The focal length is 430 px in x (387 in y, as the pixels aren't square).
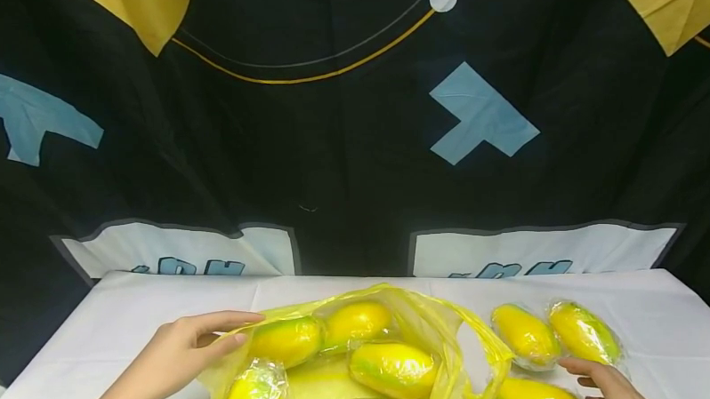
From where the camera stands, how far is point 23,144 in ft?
1.751

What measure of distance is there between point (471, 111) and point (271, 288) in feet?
1.433

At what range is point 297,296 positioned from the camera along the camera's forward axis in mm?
687

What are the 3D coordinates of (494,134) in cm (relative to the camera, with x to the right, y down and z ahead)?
(17.8, -9.2, 55.2)

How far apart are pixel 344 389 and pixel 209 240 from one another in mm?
332

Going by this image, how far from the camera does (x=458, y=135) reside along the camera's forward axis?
542 millimetres

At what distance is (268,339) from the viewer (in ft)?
1.711

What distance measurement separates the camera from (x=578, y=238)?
0.673m

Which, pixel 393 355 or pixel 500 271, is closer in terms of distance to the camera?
pixel 393 355

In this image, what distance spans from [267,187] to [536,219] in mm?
405

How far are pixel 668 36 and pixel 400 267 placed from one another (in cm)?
48.8

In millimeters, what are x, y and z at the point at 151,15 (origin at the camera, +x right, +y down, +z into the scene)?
(-228, -230, 510)

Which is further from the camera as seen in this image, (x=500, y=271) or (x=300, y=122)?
(x=500, y=271)

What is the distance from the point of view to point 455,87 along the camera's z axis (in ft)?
1.628

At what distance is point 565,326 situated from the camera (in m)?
0.556

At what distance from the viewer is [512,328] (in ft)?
1.807

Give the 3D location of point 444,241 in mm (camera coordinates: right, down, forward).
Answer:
(144, 75, 683)

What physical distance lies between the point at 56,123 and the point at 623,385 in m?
0.709

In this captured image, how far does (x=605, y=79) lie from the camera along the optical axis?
51.7 centimetres

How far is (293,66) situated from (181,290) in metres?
0.442
